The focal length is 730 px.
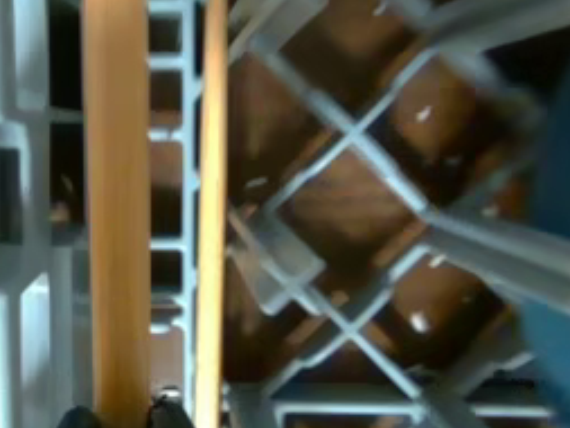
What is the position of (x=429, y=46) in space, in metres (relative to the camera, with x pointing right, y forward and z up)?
(0.036, 0.205, 0.044)

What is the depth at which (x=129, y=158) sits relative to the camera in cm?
8.5

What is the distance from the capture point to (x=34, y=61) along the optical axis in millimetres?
145

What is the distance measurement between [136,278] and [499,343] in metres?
0.158

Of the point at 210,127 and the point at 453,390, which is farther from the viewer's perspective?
the point at 453,390

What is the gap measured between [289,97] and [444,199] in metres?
0.052

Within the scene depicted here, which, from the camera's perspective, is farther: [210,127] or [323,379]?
[323,379]

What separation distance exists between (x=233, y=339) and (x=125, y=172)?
13.9 cm

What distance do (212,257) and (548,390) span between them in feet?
0.277

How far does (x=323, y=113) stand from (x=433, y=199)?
41 mm

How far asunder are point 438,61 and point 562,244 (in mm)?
78

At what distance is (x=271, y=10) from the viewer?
0.203 m

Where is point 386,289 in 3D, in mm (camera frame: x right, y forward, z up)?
(26, 209, -20)

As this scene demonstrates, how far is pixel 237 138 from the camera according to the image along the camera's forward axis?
0.692ft

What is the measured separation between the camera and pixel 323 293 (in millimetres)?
219

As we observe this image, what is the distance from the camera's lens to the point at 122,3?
80 millimetres

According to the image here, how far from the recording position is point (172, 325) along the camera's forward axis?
0.211 meters

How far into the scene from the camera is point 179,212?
0.206 m

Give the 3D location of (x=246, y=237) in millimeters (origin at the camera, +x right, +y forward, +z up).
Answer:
(-11, 210, -7)

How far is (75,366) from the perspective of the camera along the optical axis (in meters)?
0.178
